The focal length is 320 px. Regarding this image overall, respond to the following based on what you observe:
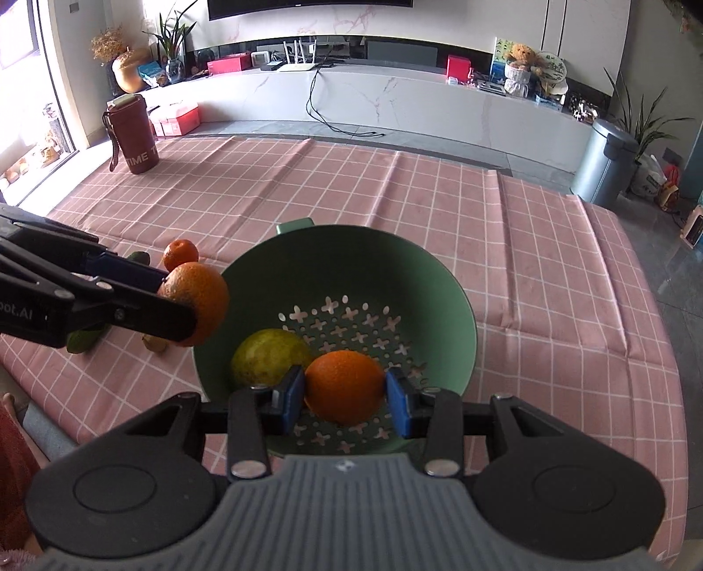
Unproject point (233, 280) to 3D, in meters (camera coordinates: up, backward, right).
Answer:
(0.013, -0.255, -0.091)

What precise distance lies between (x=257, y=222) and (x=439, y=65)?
1.732m

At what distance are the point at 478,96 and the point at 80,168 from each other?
2577mm

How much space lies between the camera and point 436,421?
0.262 ft

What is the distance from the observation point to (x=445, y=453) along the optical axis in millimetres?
62

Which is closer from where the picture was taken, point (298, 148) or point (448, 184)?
point (448, 184)

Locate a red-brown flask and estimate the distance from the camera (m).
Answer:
(134, 134), 0.490 m

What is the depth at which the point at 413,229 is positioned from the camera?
0.407 meters

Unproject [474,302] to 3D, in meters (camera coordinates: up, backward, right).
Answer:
(-0.007, -0.330, 0.135)

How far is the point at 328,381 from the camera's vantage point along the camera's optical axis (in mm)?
137

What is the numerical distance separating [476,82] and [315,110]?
0.894 metres

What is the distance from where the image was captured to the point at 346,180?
0.483m

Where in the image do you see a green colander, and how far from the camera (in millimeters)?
[440, 272], 253 millimeters

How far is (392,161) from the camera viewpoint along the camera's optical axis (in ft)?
1.715

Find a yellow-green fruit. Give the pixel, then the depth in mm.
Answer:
(268, 356), 222 mm

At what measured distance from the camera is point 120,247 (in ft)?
1.310

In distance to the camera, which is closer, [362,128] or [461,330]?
[461,330]

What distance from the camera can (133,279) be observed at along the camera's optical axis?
6.54 inches

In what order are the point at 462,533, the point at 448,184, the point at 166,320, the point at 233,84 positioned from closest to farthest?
1. the point at 462,533
2. the point at 166,320
3. the point at 448,184
4. the point at 233,84

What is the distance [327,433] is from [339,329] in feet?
0.333
